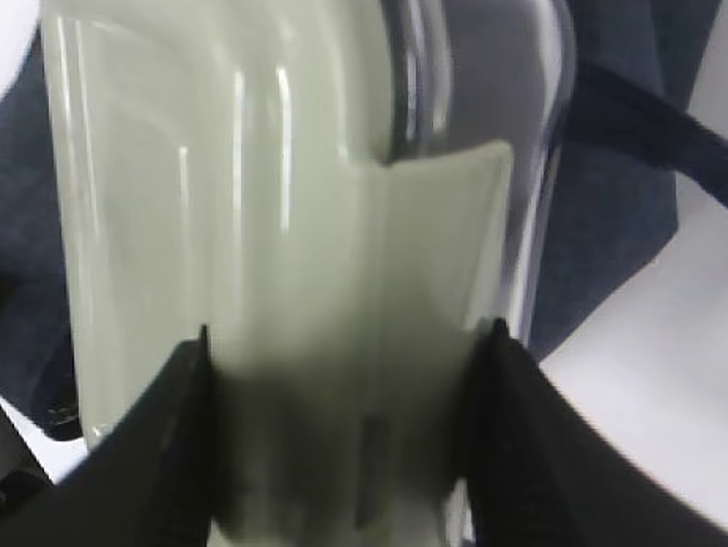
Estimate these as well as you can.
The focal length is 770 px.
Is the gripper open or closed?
The gripper is open, with its fingers held apart.
Which is farther out, the point at 643,445 or the spot near 240,172?
the point at 643,445
Tell me how far into the scene the point at 489,445 sits, measured from the camera. No need to be exact.
The camera is 10 cm from the point at 489,445.
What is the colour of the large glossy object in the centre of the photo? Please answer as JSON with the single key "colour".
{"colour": "pale green"}
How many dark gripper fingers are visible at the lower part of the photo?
Two dark gripper fingers are visible.
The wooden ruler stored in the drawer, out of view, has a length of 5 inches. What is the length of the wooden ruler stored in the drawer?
The wooden ruler is 5 inches long.
Which of the point at 421,257 and the point at 678,421 is the camera farther from?
The point at 678,421 is deeper.
is the point at 654,465 nearer to camera compared to the point at 464,509
Yes or no?
no
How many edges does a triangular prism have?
A triangular prism has nine edges.
